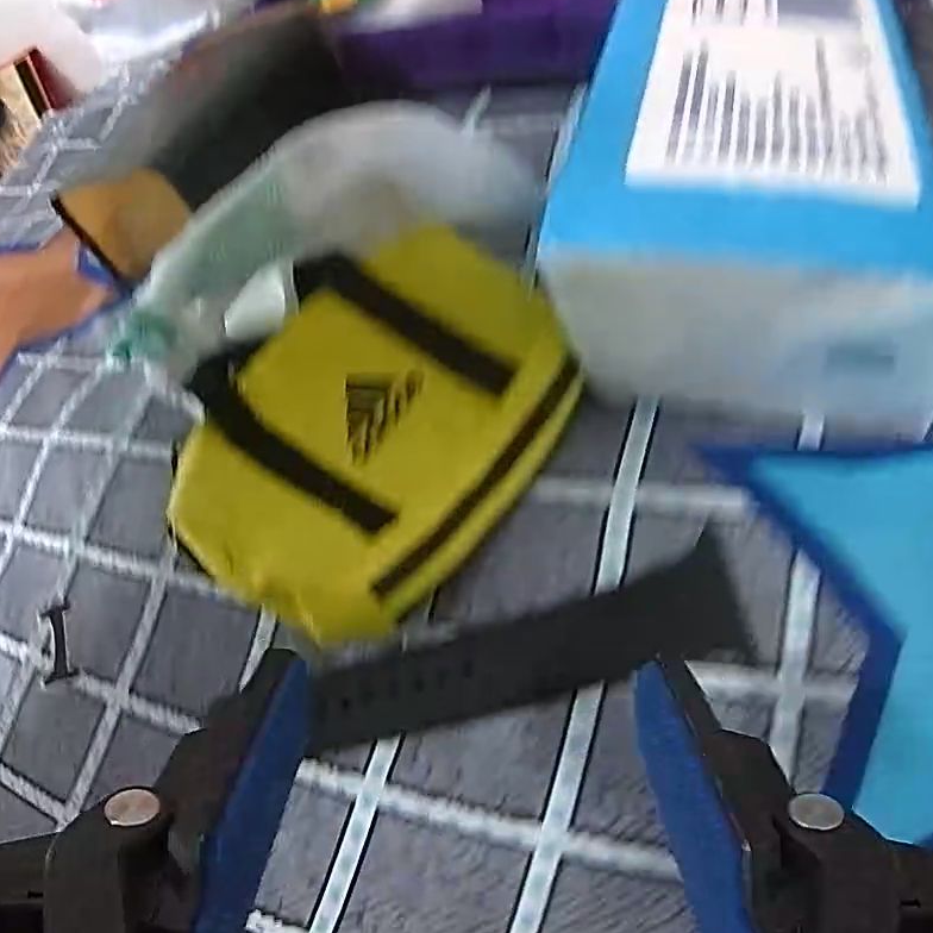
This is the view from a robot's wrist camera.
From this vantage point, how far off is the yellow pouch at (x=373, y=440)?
around 177 mm
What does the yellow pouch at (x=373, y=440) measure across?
around 104 mm
